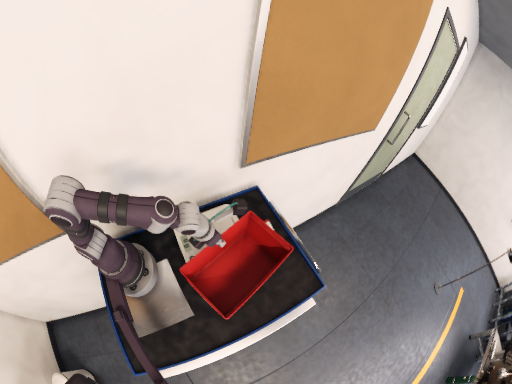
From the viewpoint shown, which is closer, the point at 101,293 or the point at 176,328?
the point at 176,328

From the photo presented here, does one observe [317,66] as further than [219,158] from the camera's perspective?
No

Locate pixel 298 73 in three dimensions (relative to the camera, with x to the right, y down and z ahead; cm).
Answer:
(11.0, -30.7, 42.6)

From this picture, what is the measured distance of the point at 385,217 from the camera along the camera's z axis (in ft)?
6.538

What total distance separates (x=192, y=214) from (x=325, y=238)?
67.16 inches

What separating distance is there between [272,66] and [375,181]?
2.573 metres

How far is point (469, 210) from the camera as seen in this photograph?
2.090m

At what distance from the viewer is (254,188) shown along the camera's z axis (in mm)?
759

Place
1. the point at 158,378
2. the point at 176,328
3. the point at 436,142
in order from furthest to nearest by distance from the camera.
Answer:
the point at 436,142
the point at 176,328
the point at 158,378

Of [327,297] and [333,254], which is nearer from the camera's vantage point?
[327,297]

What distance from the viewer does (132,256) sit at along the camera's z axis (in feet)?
1.359

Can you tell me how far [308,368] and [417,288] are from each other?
1522 millimetres

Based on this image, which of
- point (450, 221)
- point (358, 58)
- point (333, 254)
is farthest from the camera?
point (450, 221)

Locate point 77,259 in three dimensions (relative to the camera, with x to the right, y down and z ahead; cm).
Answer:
(-71.4, 27.0, 50.0)

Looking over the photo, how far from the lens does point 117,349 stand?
2.826 feet

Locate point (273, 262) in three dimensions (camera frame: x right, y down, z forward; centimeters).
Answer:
(5.2, 21.0, 54.5)

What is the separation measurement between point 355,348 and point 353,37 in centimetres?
201.3

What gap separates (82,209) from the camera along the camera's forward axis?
6.69 inches

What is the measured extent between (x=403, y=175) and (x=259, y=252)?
3236mm

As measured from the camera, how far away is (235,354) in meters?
1.052

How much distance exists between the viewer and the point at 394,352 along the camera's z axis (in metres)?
1.034

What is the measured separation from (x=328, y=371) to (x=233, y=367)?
0.763 metres

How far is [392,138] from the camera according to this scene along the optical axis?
1.368 meters
